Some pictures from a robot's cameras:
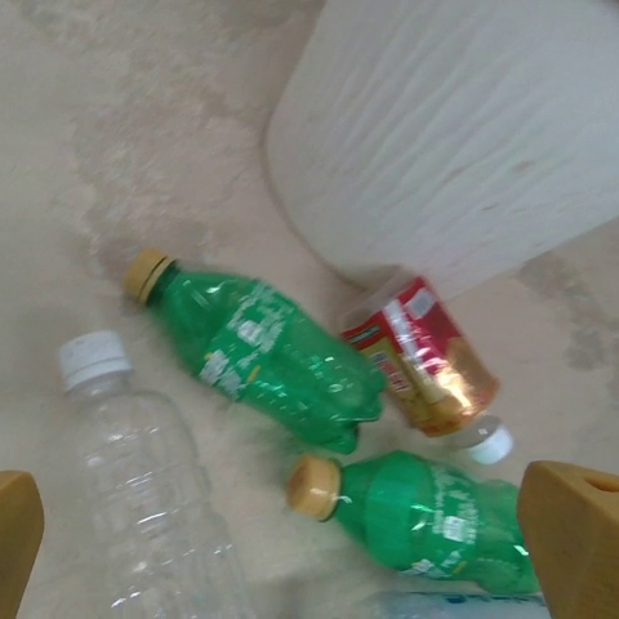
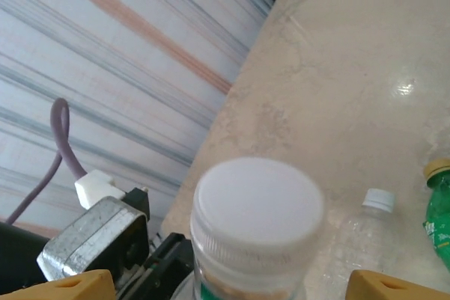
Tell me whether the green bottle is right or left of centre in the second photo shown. right
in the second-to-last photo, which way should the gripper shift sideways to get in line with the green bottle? right
